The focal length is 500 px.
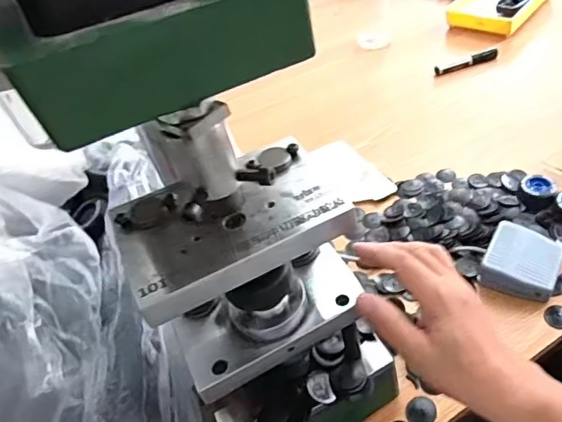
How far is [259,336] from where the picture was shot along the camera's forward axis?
1.229ft

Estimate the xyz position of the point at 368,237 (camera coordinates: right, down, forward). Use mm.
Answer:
(118, 35, 635)

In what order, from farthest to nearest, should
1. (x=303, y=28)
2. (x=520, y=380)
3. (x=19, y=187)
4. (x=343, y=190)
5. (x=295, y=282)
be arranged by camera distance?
(x=343, y=190) > (x=19, y=187) > (x=295, y=282) > (x=520, y=380) > (x=303, y=28)

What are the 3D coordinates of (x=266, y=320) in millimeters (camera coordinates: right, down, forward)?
(-7, 83, 382)

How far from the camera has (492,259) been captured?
0.53 meters

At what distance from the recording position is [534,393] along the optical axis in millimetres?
296

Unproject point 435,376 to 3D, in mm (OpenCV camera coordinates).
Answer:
(102, 109, 310)

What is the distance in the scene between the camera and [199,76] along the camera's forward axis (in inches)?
8.93

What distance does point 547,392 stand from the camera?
11.75 inches

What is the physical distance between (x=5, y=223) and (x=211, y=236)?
0.30 meters

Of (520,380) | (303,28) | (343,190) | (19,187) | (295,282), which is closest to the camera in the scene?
(303,28)

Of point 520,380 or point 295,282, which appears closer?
point 520,380

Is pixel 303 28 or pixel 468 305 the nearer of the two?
pixel 303 28

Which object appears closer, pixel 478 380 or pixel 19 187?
pixel 478 380

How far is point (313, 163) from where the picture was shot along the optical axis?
748 millimetres

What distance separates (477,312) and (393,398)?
0.641 ft

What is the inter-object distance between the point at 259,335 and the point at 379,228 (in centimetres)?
31.7

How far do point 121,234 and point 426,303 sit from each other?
205 mm

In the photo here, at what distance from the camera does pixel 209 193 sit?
31.5cm

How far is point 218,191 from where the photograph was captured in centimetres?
31.8

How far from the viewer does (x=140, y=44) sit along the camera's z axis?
20.8 centimetres

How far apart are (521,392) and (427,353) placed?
0.07 metres

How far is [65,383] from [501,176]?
21.97 inches
